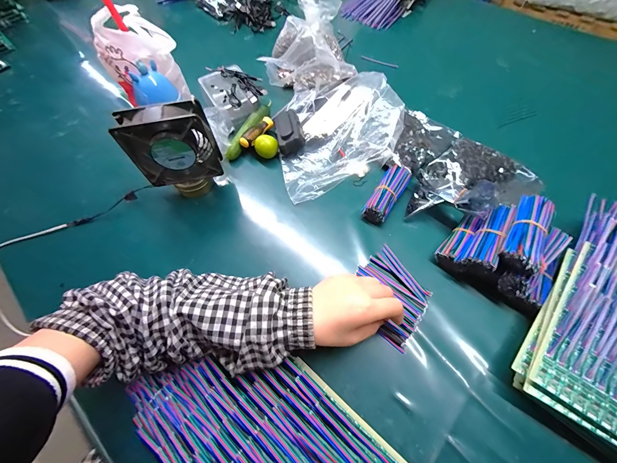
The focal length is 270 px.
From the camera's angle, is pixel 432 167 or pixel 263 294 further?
pixel 432 167

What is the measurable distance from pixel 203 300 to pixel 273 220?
0.192 metres

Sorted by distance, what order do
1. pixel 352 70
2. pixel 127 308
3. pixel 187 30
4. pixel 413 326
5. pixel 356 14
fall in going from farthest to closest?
pixel 187 30, pixel 356 14, pixel 352 70, pixel 413 326, pixel 127 308

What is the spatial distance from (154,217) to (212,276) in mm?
194

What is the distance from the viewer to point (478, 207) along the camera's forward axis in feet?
1.240

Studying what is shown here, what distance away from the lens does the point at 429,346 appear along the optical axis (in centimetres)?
34.1

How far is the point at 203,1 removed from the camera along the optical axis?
0.836 m

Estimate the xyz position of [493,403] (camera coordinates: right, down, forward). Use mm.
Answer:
(220, 203, 315)

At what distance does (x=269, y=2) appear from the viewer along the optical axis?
32.71 inches

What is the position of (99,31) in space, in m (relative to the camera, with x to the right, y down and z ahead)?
(-0.343, -0.329, 0.437)

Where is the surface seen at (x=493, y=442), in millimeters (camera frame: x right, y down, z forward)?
(207, 236, 298)

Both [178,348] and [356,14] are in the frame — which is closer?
[178,348]

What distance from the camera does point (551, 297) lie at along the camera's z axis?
0.329m

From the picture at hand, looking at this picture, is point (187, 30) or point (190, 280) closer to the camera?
point (190, 280)

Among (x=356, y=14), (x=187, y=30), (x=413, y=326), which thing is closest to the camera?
(x=413, y=326)

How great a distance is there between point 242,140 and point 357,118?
0.214m

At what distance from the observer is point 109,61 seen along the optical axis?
1.536ft

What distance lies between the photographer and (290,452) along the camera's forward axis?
0.274 meters

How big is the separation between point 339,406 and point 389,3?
95.2 cm

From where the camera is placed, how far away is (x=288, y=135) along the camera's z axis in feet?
1.614

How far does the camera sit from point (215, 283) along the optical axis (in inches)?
13.52

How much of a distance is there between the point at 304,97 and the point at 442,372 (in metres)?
0.566

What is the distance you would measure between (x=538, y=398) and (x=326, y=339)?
0.238 meters
